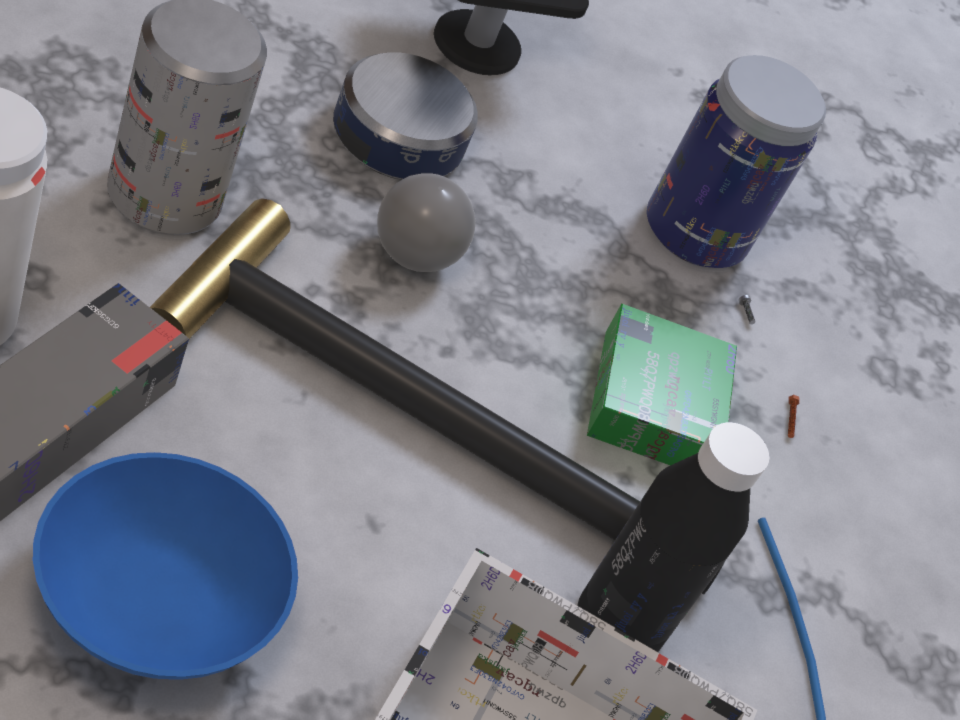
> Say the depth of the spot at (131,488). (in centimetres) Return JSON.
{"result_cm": 87.2}
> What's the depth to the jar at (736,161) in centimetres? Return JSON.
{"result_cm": 106.8}
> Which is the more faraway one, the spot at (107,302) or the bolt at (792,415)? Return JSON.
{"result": "bolt at (792,415)"}
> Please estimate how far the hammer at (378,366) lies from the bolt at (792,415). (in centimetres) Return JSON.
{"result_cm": 26.2}
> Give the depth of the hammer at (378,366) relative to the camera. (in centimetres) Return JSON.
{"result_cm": 96.8}
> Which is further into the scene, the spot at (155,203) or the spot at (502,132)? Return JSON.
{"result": "spot at (502,132)"}
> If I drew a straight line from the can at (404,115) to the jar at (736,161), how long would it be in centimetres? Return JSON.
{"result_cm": 20.0}
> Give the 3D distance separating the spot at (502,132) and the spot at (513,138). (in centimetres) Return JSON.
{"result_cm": 0.8}
